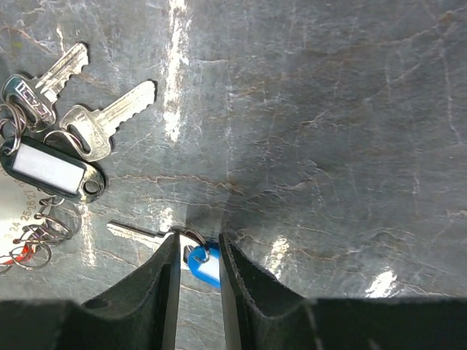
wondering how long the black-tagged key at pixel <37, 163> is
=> Roughly 1.9 in.
